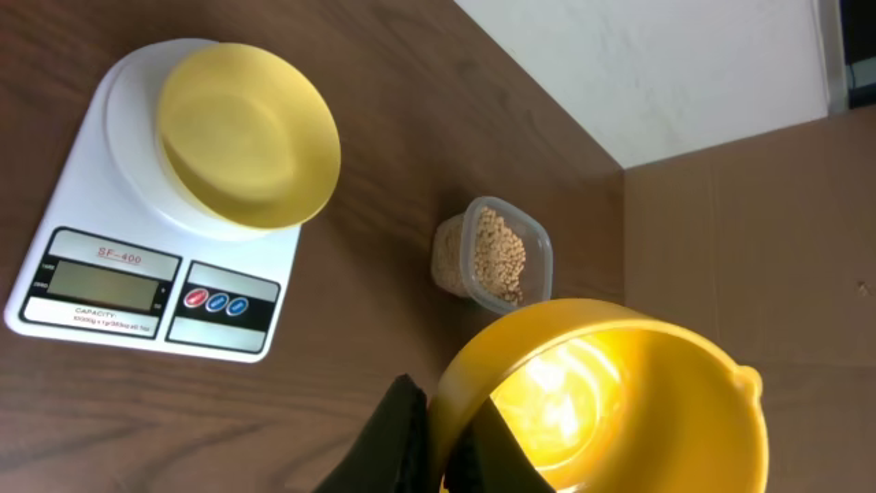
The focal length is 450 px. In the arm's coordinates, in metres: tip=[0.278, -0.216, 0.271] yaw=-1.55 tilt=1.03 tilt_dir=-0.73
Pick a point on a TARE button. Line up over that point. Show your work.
TARE button: pixel (216, 301)
Spot straight below the gripper: (105, 362)
Error right in the image ≈ 0.055 m
Error up in the image ≈ 0.041 m
Image right, in the arm's axes = (cos(yaw), sin(yaw)) = (cos(-1.55), sin(-1.55)) = (0.021, -1.000)
Image up, in the arm's axes = (-sin(yaw), cos(yaw)) = (1.000, 0.021)
Move = error right * image right + error up * image up = 0.055 * (0.021, -1.000) + 0.041 * (1.000, 0.021) = (0.042, -0.054) m
Goal = tip + move = (0.278, -0.216) + (0.042, -0.054) = (0.320, -0.270) m
Distance to move = sqrt(0.042^2 + (-0.054)^2) = 0.068 m
Lined up to begin with (within 0.02 m)? 0.068 >= 0.02, so no
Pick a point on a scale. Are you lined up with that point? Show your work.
Scale: pixel (147, 275)
Spot straight below the gripper: (105, 362)
Error right in the image ≈ 0.009 m
Error up in the image ≈ 0.054 m
Image right, in the arm's axes = (cos(yaw), sin(yaw)) = (cos(-1.55), sin(-1.55)) = (0.021, -1.000)
Image up, in the arm's axes = (-sin(yaw), cos(yaw)) = (1.000, 0.021)
Move = error right * image right + error up * image up = 0.009 * (0.021, -1.000) + 0.054 * (1.000, 0.021) = (0.054, -0.008) m
Goal = tip + move = (0.278, -0.216) + (0.054, -0.008) = (0.332, -0.224) m
Distance to move = sqrt(0.054^2 + (-0.008)^2) = 0.055 m
Lined up (within 0.02 m)? 0.055 >= 0.02, so no
